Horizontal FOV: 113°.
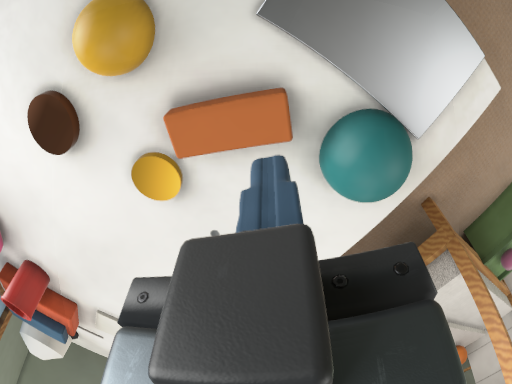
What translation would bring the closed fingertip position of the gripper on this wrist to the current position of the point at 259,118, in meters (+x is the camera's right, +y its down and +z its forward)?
(-0.007, -0.057, 0.073)

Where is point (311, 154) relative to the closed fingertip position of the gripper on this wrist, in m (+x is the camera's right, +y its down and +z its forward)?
(0.051, -0.032, 0.121)

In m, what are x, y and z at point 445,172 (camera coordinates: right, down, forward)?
(1.025, -0.105, 1.145)

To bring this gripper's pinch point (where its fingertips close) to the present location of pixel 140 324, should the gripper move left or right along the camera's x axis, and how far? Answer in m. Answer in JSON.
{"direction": "left", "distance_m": 0.045}

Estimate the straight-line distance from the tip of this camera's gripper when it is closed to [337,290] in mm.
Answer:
102

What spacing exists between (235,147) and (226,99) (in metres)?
0.047

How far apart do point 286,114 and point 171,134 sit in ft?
0.368

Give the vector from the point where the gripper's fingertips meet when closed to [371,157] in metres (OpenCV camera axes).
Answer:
(0.097, -0.022, 0.067)

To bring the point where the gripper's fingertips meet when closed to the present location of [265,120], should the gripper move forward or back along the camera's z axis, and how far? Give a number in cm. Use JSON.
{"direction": "forward", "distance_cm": 7.4}

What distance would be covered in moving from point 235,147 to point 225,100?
0.154 feet

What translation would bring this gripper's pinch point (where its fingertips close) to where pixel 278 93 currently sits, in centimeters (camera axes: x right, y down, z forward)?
(1.0, -7.7, 6.0)

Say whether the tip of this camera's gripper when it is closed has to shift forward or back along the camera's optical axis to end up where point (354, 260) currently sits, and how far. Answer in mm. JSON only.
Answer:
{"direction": "back", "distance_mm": 89}

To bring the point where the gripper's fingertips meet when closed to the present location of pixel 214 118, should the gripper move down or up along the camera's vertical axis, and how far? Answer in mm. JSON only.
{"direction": "up", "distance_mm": 58}

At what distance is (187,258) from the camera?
0.055m

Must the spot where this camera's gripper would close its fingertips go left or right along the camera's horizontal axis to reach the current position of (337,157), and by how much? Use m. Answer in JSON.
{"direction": "right", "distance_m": 0.070}

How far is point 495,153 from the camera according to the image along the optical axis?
41.12 inches

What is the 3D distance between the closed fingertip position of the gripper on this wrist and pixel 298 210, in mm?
55

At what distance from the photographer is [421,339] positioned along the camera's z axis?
0.044m

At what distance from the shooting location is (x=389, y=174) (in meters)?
0.227

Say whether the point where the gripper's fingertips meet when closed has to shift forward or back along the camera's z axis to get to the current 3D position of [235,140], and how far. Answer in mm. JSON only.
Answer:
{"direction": "forward", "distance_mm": 87}
